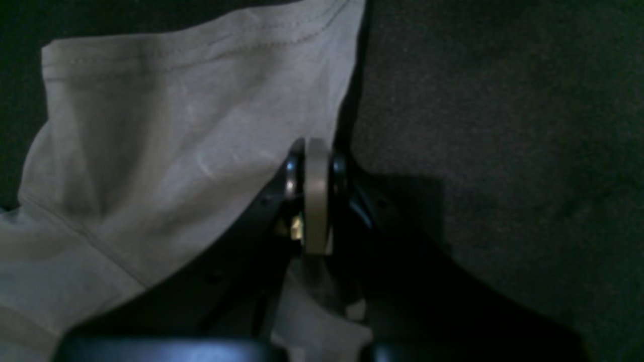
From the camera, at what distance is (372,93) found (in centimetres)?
12.3

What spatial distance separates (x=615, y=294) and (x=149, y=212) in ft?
0.703

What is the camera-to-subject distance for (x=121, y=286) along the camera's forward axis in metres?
0.142

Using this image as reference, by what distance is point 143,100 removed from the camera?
0.131 meters

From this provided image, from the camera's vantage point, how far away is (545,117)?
114 millimetres

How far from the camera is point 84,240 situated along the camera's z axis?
0.471ft

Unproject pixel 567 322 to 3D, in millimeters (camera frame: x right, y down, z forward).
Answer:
(107, 62, 119)

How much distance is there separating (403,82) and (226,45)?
79 millimetres

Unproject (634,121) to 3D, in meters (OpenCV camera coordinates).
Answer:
(0.127, -0.024, 0.110)

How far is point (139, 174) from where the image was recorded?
137 mm

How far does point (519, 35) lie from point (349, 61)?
7.1 centimetres

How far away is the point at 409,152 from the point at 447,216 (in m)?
0.033

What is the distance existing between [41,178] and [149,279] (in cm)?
7.8

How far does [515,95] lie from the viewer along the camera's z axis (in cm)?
11.5

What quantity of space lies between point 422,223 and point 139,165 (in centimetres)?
13.9

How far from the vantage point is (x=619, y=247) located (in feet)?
0.373

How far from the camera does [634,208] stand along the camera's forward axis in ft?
0.367

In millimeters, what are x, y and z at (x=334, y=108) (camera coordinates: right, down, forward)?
(5, -31, 117)
